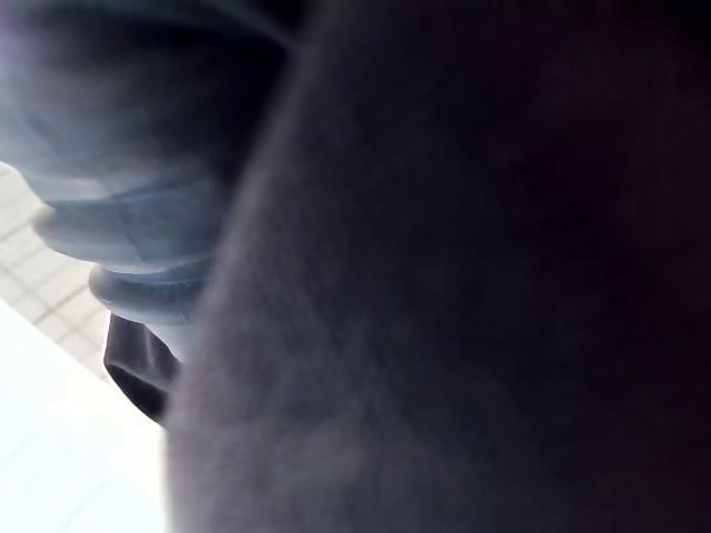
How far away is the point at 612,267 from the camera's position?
0.156 feet

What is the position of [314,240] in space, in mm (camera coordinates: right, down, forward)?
(-5, -6, 55)

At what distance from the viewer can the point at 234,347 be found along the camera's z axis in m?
0.062

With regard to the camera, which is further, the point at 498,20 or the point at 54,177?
the point at 54,177

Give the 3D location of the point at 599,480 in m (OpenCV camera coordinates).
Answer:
(0.031, 0.025, 0.041)

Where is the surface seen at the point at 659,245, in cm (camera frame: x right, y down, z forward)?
(4.3, -0.5, 4.6)

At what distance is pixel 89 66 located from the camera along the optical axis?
0.055m

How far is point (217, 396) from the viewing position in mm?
64

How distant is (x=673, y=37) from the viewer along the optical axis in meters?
0.049

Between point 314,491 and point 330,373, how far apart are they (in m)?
0.017

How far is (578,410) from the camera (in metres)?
0.044

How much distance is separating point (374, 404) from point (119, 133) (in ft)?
0.215

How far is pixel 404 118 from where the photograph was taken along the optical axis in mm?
51

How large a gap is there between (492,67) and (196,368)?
7.3 centimetres

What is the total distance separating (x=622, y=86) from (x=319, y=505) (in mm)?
77

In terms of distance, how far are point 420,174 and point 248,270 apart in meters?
0.034

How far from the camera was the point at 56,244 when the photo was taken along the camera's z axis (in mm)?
84

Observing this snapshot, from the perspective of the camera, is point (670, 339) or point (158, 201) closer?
point (670, 339)

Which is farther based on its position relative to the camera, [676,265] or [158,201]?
[158,201]

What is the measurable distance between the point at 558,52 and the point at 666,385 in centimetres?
5.0

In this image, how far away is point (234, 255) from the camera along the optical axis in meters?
0.063
